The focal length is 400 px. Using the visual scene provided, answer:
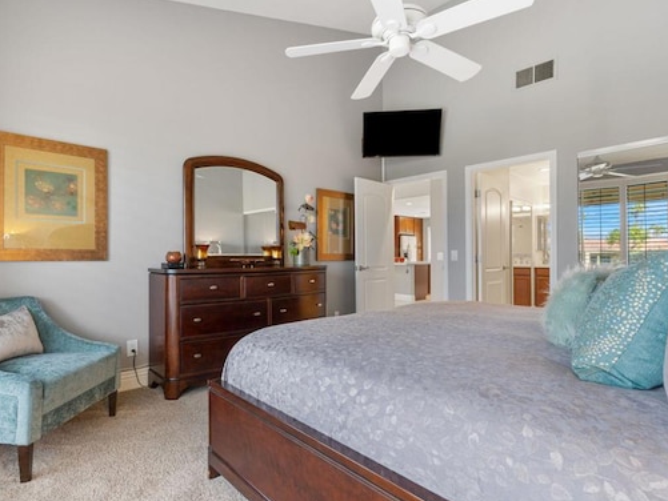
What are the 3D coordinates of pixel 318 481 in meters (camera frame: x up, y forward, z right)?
(-0.73, 1.26, -0.05)

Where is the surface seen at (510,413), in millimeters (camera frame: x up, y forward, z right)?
(-367, 942, 390)

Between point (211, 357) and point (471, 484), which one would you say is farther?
point (211, 357)

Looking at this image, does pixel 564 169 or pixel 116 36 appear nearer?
pixel 116 36

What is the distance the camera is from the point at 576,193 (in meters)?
3.76

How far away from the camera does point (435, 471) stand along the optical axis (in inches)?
39.8

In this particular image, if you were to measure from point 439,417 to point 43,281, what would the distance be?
287 cm

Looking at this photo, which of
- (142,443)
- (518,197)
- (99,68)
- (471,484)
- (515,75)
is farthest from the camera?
(518,197)

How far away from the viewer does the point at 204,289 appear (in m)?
3.04

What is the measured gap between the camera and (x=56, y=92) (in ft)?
9.10

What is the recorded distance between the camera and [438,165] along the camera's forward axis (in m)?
4.75

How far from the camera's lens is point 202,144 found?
3558mm

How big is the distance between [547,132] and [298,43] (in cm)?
263

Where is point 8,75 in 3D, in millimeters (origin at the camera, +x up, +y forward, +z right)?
(1193, 2572, -2214)

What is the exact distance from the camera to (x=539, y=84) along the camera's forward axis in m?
3.98

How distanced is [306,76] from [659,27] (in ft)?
9.75

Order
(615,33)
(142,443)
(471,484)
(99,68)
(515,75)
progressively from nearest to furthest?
(471,484)
(142,443)
(99,68)
(615,33)
(515,75)

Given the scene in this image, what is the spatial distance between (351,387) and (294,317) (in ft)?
8.03

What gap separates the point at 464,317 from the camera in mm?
2118

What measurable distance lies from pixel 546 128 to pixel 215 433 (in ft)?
12.5

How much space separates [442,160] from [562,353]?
3.62 meters

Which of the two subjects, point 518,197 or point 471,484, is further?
point 518,197

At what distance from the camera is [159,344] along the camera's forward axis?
301 cm
